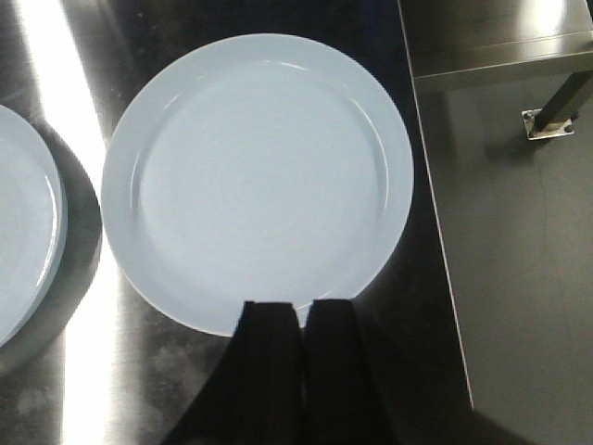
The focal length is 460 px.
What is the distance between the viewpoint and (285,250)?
270mm

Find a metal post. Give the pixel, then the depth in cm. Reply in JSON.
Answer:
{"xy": [555, 106], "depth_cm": 92.3}

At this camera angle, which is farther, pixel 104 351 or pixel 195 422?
pixel 104 351

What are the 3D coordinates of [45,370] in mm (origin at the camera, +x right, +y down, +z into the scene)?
(-147, 98, 273)

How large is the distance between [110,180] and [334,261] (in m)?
0.14

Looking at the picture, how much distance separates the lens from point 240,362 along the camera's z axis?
0.281ft

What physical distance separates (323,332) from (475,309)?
3.332ft

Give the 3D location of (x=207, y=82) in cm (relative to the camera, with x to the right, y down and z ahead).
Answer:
(-5.9, -8.1, 30.5)

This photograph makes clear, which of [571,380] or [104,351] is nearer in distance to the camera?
[104,351]

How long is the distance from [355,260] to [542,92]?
109.3 centimetres

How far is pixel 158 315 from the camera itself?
27.4 centimetres

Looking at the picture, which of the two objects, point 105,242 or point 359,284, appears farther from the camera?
point 105,242

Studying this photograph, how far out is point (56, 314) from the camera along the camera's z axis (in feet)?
0.93

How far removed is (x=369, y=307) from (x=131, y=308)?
0.14 m

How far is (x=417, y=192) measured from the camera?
27.6 centimetres

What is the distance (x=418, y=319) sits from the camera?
256mm

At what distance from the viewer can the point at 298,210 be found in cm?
27.6

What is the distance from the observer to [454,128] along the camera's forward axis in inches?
45.38
